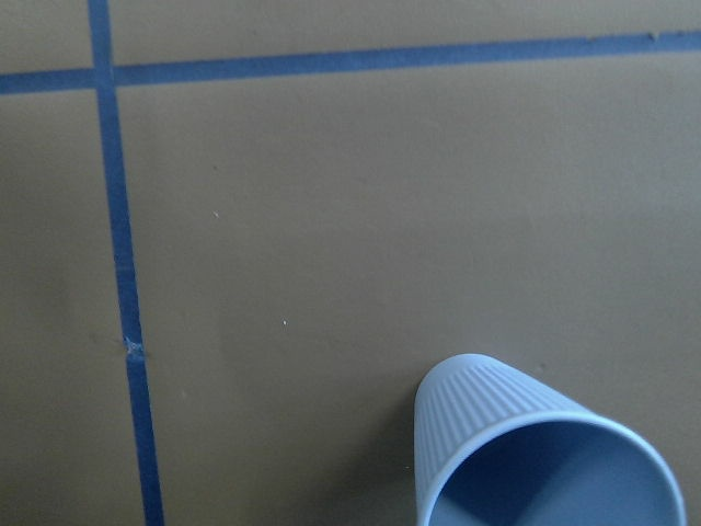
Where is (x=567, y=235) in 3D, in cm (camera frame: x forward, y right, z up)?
(25.5, 10.9, 1.6)

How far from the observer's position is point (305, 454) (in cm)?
26.4

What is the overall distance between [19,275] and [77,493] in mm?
116

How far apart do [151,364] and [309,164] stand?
0.128m

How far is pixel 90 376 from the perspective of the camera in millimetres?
257

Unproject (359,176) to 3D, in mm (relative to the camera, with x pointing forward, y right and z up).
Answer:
(250, 4, 44)

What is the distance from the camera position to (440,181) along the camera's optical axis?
0.251 m

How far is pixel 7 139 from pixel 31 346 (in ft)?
0.336

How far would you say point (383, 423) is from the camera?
0.263 metres

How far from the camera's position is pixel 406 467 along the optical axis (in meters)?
0.266

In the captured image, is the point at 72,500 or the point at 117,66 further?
the point at 72,500

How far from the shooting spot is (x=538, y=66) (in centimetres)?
24.7

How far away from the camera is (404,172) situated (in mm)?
251

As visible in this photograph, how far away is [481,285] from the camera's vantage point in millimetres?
257

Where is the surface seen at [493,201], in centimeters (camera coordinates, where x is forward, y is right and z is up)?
(25.3, 7.1, 3.2)

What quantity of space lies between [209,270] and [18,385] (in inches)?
4.50

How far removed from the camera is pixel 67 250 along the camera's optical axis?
0.251 metres

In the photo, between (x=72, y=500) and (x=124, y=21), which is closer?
(x=124, y=21)

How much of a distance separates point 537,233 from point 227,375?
0.563 feet

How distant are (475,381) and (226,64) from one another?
0.607 ft
